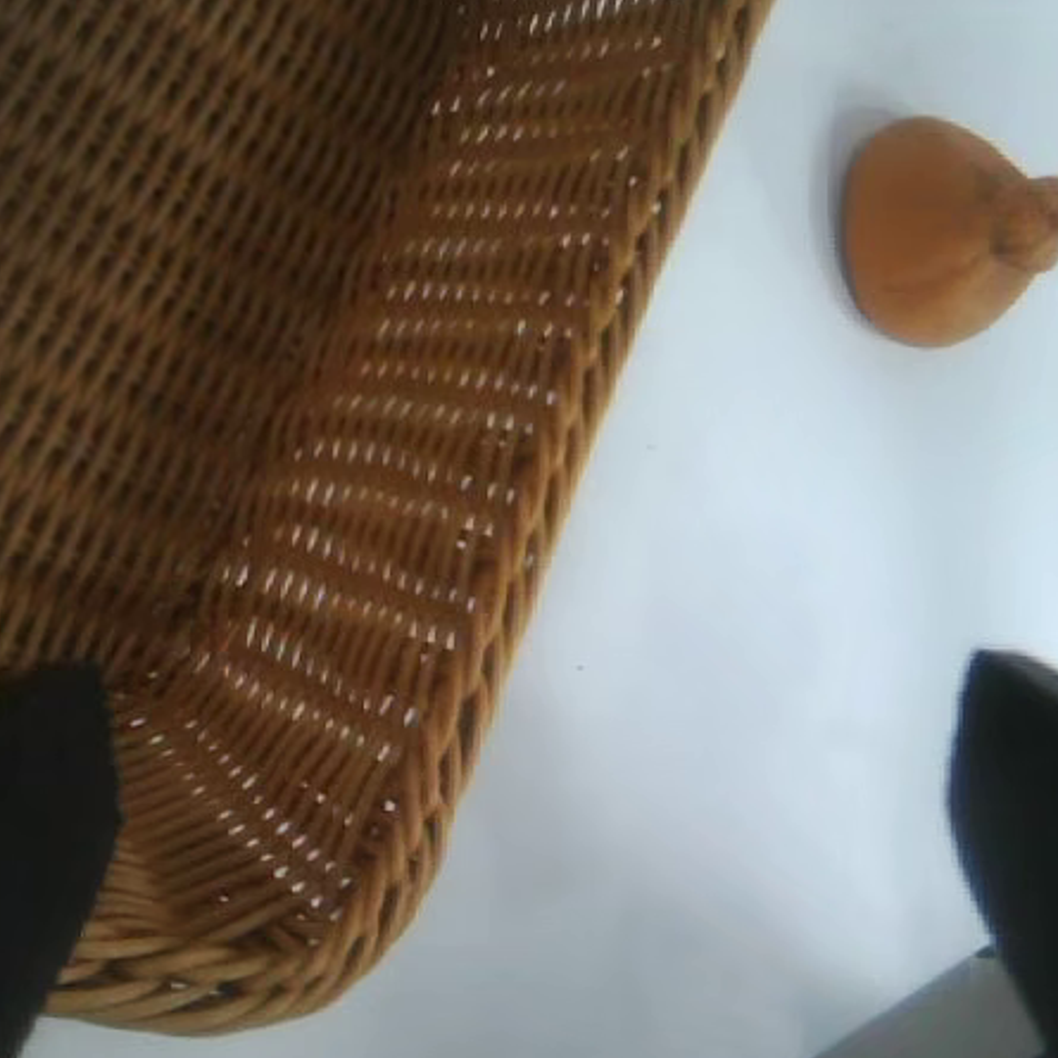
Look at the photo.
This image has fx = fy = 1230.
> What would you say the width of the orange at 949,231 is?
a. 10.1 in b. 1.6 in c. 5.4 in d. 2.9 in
d.
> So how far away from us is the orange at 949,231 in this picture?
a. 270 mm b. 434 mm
b.
